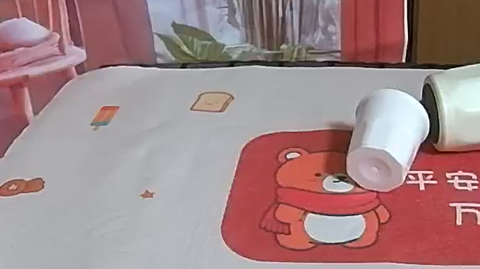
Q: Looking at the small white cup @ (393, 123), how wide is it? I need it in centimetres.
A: 5.4 cm
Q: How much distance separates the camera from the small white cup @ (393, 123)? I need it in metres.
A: 0.448 m
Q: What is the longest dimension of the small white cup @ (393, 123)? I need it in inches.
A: 3.3 in
